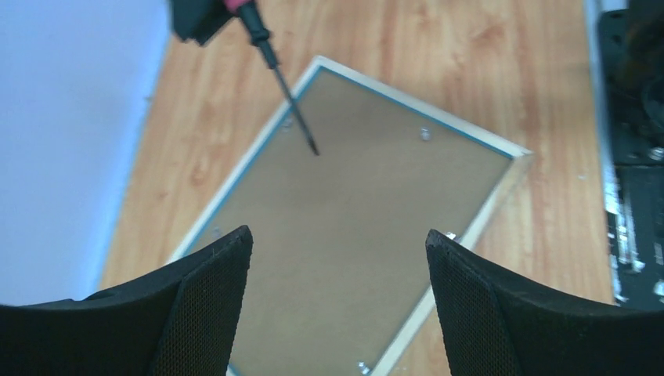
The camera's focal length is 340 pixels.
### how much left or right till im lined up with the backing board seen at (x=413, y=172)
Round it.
Best guess: 0.09 m to the right.

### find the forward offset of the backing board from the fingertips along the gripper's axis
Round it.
Roughly 0.21 m ahead of the tips.

